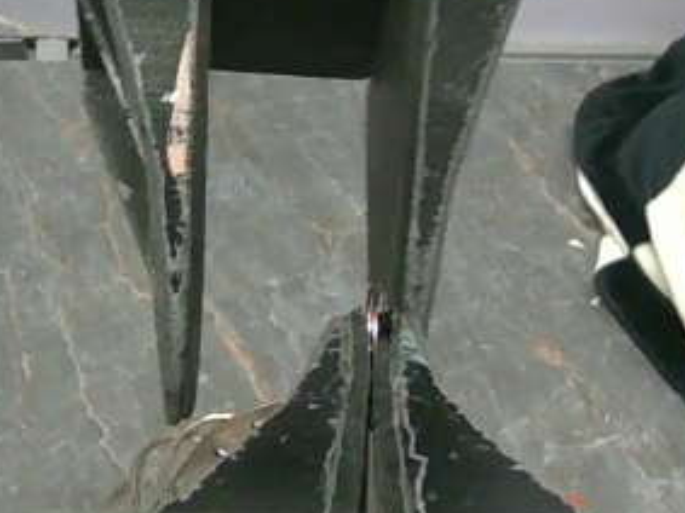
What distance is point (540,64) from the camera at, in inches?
31.2
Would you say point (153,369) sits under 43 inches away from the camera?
Yes
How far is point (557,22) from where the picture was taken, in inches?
34.5
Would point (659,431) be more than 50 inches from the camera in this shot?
No
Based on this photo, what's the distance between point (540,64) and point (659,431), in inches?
12.7
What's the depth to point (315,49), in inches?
8.3
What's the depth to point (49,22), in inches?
30.1
